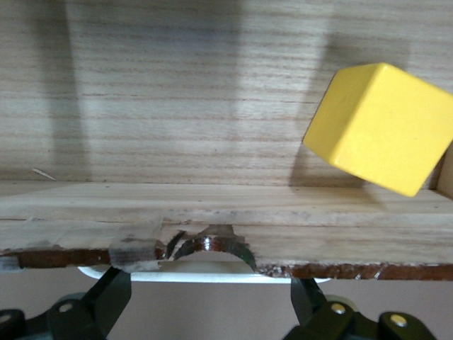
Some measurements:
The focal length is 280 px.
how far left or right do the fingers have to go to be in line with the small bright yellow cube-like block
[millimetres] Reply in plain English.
Estimate: 79 millimetres to the right.
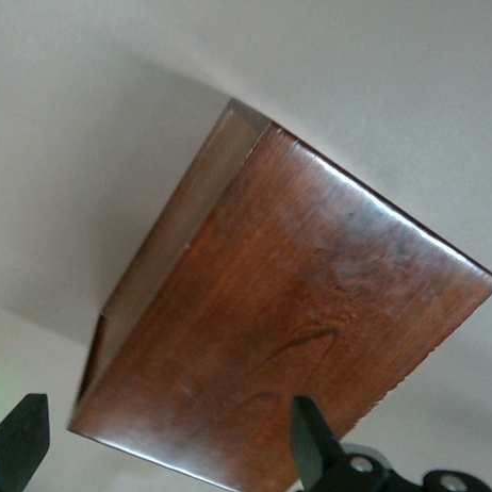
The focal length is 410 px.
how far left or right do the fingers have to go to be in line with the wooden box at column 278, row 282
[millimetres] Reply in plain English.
Estimate: 80 millimetres to the right.
